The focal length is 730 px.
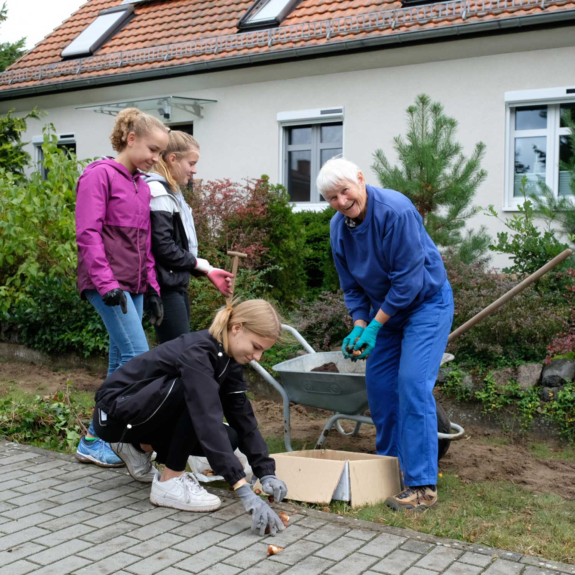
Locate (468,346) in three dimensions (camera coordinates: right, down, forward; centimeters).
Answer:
(150, 49, 604)

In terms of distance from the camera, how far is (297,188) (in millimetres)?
12695

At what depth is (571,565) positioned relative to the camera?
2.92m

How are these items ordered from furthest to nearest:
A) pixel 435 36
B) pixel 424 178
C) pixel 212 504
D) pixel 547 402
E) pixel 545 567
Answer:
1. pixel 435 36
2. pixel 424 178
3. pixel 547 402
4. pixel 212 504
5. pixel 545 567

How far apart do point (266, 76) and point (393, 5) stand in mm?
2386

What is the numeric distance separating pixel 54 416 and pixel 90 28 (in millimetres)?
13022

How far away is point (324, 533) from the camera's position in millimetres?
3270

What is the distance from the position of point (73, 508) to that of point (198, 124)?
10.6m

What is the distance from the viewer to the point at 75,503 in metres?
3.65

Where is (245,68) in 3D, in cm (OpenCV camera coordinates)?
(-72, -379, 1259)

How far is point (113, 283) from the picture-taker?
12.2ft

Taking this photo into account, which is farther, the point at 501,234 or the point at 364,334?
the point at 501,234

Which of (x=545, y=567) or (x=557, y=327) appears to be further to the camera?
(x=557, y=327)

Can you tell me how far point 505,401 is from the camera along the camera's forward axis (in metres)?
5.43

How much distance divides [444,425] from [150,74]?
10861 mm

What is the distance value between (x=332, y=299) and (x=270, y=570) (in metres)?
4.17

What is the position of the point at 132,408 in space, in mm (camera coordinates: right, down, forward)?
(-729, 569, 3428)

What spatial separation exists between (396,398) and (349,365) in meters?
0.75

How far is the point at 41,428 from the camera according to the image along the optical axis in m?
5.02

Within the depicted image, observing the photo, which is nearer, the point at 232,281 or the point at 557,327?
the point at 232,281

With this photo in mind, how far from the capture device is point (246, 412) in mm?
3598

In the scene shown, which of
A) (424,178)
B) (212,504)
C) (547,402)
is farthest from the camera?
(424,178)

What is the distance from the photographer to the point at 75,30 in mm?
16531
